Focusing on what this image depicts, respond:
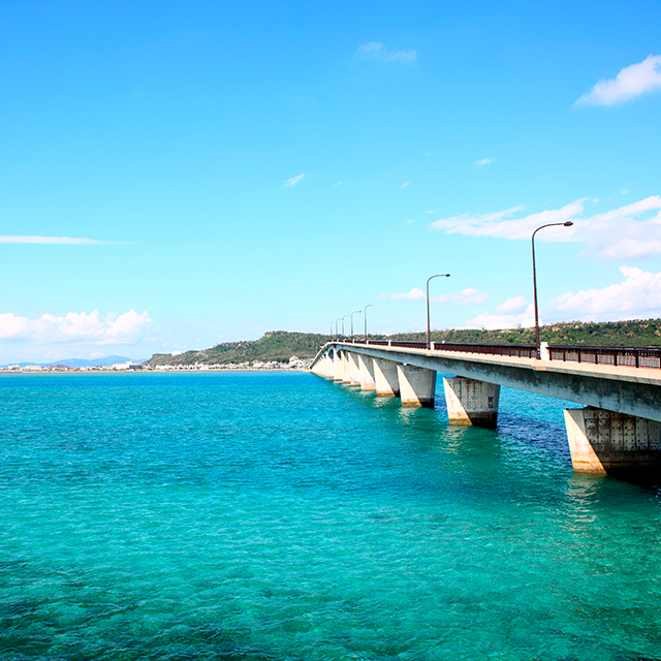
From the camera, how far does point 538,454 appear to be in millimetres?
38844

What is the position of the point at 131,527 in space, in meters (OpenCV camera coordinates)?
(-8.18, 8.10, 22.66)

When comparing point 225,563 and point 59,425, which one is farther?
point 59,425

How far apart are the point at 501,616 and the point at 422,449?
27.2 m

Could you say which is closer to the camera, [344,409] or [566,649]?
[566,649]

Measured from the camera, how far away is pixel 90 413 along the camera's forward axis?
3086 inches

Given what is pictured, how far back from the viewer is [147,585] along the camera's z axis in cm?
1669

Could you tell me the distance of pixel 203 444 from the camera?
46.6m

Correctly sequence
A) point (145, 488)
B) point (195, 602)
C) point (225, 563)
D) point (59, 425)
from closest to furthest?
point (195, 602)
point (225, 563)
point (145, 488)
point (59, 425)

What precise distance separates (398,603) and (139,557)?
9.28 meters

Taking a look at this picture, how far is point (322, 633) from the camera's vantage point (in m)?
13.7

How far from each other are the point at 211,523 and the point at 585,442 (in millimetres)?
20960

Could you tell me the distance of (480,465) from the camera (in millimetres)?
35406

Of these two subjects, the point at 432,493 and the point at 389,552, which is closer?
the point at 389,552

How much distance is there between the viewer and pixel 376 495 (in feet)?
90.8

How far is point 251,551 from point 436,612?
293 inches

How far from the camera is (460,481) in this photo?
101ft

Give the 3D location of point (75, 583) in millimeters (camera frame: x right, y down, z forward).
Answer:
(-7831, 7768, 16938)

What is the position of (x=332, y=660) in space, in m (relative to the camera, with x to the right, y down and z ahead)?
(0.04, 7.46, 12.45)

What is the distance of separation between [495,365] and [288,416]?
110 ft

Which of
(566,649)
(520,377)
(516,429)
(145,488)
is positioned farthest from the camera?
(516,429)

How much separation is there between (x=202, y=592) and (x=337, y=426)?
139 ft

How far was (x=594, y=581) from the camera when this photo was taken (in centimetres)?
1669
